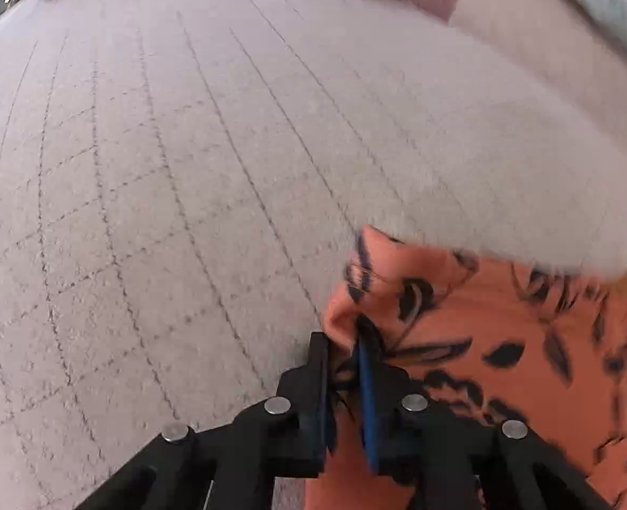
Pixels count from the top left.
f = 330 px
1. Tell me which of the spot at pixel (x=228, y=46) and the spot at pixel (x=137, y=108) sits nearer to the lens.
The spot at pixel (x=137, y=108).
2. Tell me which of the spot at pixel (x=527, y=189) and the spot at pixel (x=293, y=377) sits nearer to the lens.
The spot at pixel (x=293, y=377).
3. Tell me which of the spot at pixel (x=208, y=26) and the spot at pixel (x=284, y=127) sits nearer to the lens.
The spot at pixel (x=284, y=127).
